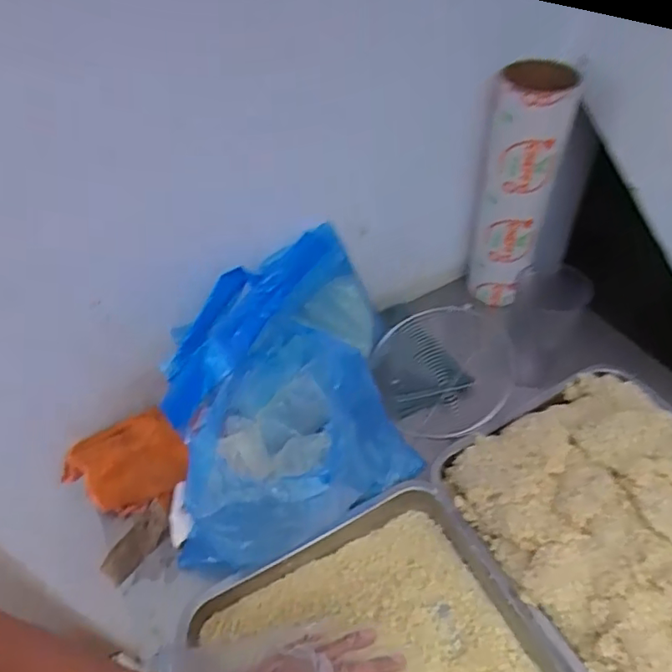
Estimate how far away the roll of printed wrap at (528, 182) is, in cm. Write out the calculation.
Edges: (544, 59), (499, 306)
Real size ~ 31.7 cm
Apparent size = sqrt((544 - 499)**2 + (306 - 59)**2) = 251 px
Focal length ~ 560 px
Depth = focal length * real size / apparent size = 560 * 31.7 / 251 = 70.7 cm
